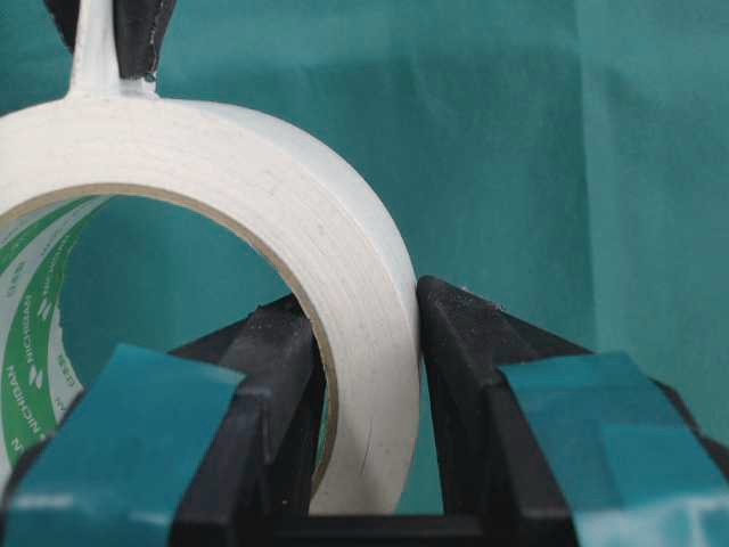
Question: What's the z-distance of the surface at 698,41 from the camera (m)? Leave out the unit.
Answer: 0.311

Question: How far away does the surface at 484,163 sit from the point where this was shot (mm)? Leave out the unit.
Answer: 313

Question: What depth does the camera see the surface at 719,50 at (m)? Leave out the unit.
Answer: 0.311

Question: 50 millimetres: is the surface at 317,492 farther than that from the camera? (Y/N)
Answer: Y.

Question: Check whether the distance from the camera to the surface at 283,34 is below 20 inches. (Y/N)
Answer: Y.

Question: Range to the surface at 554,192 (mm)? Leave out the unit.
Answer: 311

